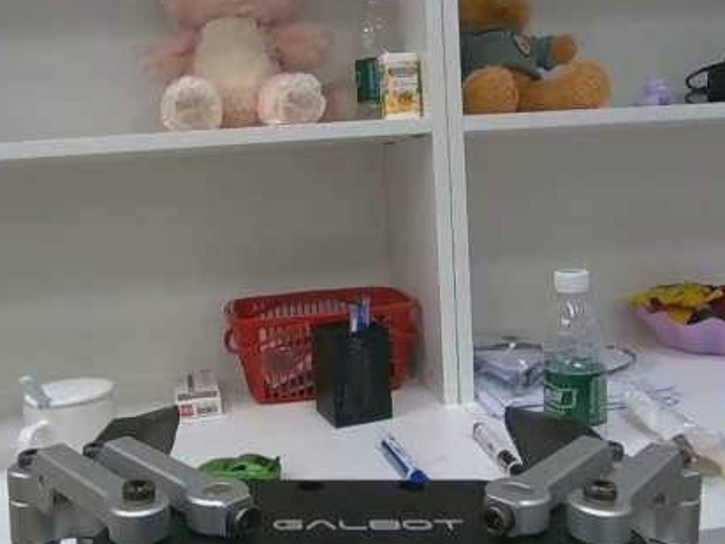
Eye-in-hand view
Operator: open gripper how much for the black pen holder near (351,361) (meters)? Return JSON.
Robot: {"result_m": 0.089}
Operator: distance from the red basket near (270,326) to the black pen holder near (351,361) (meters)? Return JSON.
Robot: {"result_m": 0.124}
Operator: distance camera the red basket near (270,326)
Measure in meters. Return JSON.
Robot: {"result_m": 0.856}
